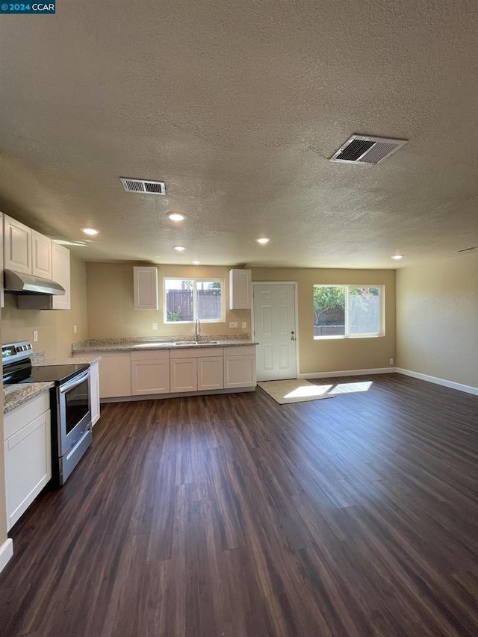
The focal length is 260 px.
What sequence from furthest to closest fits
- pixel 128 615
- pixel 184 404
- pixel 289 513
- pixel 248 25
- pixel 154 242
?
pixel 184 404 > pixel 154 242 > pixel 289 513 > pixel 128 615 > pixel 248 25

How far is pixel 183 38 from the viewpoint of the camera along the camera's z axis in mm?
932

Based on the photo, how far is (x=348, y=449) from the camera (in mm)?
2877

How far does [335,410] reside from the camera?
405 centimetres

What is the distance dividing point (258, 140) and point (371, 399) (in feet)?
14.4

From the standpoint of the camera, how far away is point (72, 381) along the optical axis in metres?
2.59

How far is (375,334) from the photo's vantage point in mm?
6441

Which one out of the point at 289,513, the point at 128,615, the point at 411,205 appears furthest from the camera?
the point at 411,205

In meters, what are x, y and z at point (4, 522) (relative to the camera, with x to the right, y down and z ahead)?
(-1.44, 1.26, 1.63)

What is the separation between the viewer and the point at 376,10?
85 centimetres

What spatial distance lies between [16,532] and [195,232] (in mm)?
3013

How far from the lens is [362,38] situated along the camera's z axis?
939 millimetres

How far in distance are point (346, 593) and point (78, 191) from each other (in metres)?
3.15

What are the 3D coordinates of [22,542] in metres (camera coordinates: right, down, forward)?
(-1.42, 1.48, 1.74)

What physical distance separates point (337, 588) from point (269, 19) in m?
2.53

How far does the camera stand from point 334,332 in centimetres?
625

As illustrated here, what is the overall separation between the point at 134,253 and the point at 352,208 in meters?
3.30

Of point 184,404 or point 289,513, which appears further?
point 184,404

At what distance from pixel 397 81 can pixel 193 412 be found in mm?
4049

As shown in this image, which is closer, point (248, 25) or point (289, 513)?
point (248, 25)

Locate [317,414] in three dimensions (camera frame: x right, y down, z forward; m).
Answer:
(1.17, 1.42, 3.92)

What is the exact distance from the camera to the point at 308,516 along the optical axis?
1.93 m

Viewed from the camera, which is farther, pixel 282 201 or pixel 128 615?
pixel 282 201
